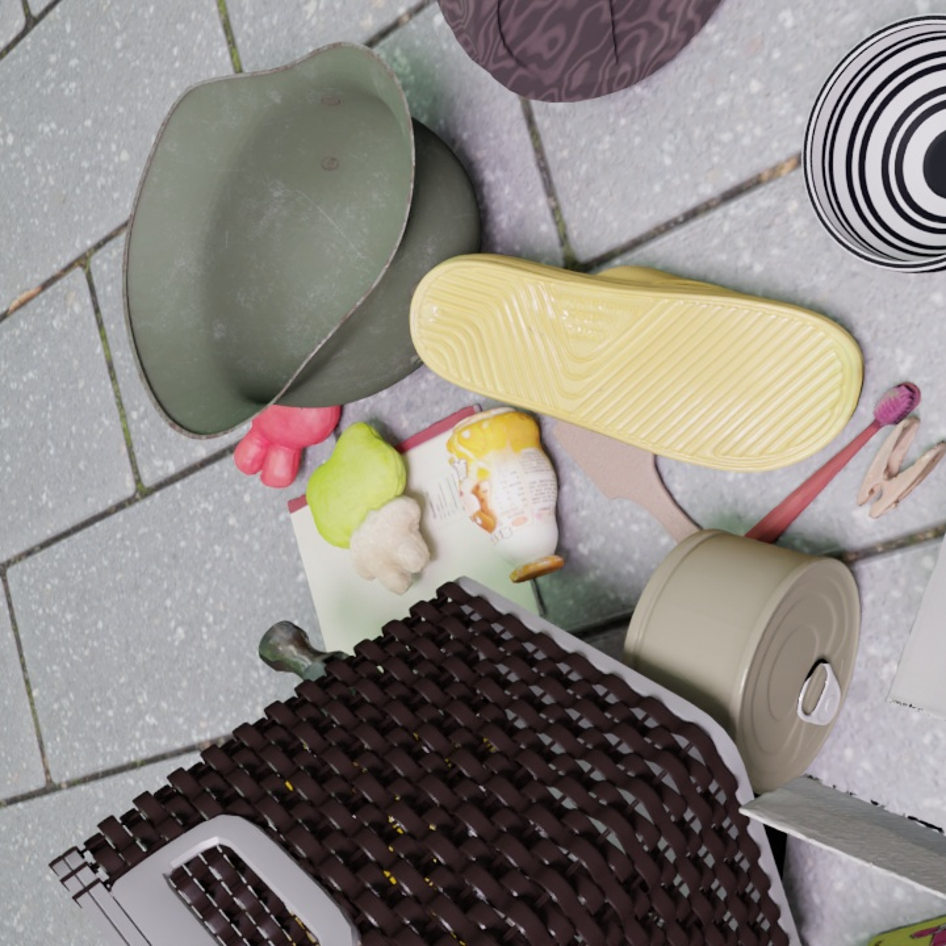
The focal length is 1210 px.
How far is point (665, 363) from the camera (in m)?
0.660
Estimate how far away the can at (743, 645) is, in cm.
64.6
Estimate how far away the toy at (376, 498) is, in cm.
84.0
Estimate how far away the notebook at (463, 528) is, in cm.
86.3
